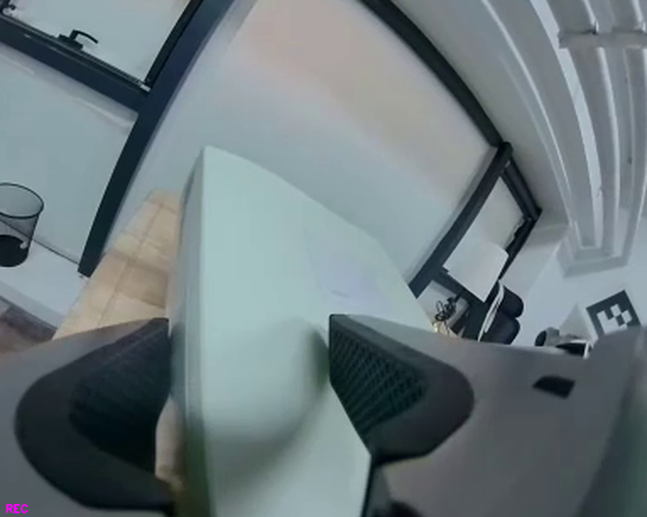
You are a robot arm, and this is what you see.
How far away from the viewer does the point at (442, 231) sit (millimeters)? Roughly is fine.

About 1513 mm.

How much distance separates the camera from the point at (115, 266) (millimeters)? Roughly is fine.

About 254 mm.

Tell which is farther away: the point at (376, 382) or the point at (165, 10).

The point at (165, 10).

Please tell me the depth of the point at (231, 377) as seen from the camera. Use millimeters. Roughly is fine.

About 82 mm.

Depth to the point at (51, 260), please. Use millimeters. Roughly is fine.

About 713 mm.

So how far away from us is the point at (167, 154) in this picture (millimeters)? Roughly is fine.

About 748 mm.

